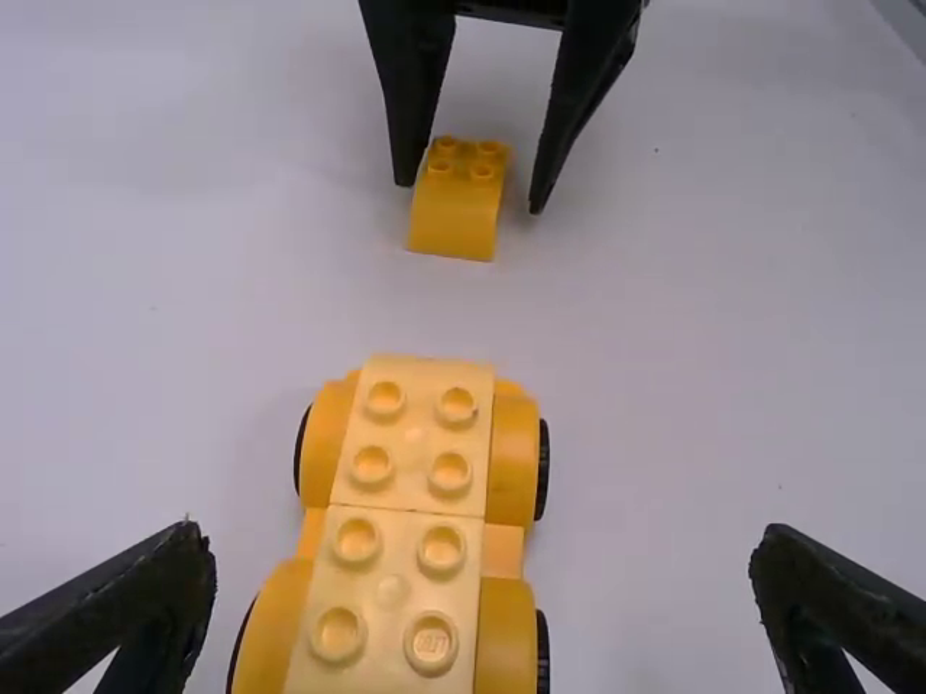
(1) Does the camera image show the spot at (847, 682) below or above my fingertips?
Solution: Below
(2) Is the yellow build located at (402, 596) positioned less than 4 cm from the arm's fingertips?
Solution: Yes
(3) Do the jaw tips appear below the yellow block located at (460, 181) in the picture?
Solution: Yes
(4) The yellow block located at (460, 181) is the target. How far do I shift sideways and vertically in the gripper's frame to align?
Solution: Left 6 mm; up 38 mm
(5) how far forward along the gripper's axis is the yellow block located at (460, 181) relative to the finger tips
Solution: 142 mm
